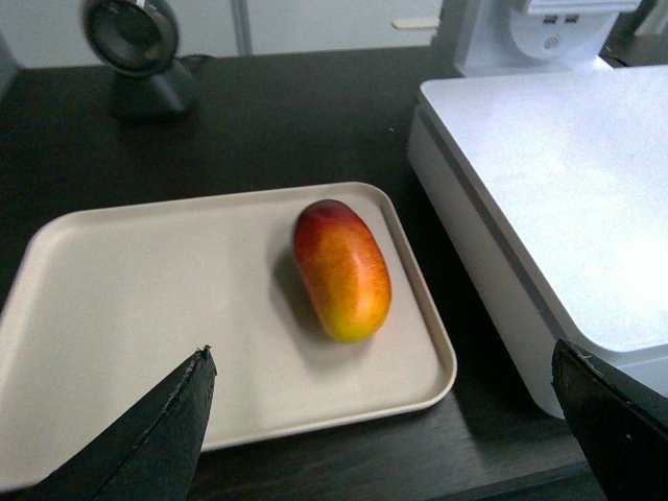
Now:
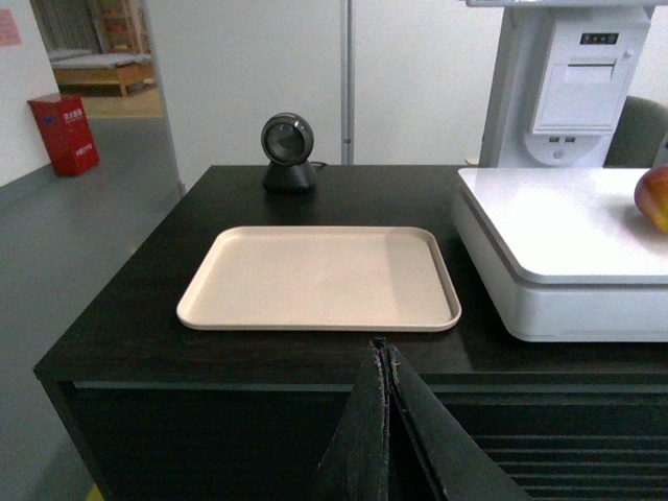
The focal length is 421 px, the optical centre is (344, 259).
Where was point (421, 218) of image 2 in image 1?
[361, 154]
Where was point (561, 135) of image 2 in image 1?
[561, 13]
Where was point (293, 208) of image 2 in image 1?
[166, 152]
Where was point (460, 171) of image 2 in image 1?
[425, 87]
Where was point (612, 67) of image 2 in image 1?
out of view
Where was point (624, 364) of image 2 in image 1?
out of view
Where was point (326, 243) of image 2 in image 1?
[224, 226]
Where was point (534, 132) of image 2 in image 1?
[530, 10]
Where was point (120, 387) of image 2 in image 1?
out of view
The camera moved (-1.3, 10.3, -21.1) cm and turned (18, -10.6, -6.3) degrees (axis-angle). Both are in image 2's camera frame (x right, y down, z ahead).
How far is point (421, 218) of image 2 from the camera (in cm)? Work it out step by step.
Same point in image 1: (361, 154)
Lens distortion: small
Without the rotation = (361, 154) rotated by (-18, 10.6, 6.3) degrees = (444, 294)
Parallax in y = 294 - 218 = 76 px
Pixels from centre = 294 - 259 = 35 px
Depth = (focal length · move down - pixels from centre · move ahead) / parallax = (421 · 10.3 - 35 · (-21.1)) / 76 = (4336.3 - (-738.5)) / 76 = 5074.8 / 76 = 66.8 cm
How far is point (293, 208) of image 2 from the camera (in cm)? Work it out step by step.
Same point in image 1: (166, 152)
Lens distortion: small
Without the rotation = (166, 152) rotated by (-18, 10.6, 6.3) degrees = (261, 276)
Parallax in y = 276 - 208 = 68 px
Pixels from centre = 276 - 259 = 17 px
Depth = (focal length · move down - pixels from centre · move ahead) / parallax = (421 · 10.3 - 17 · (-21.1)) / 68 = (4336.3 - (-358.7)) / 68 = 4695 / 68 = 69.0 cm
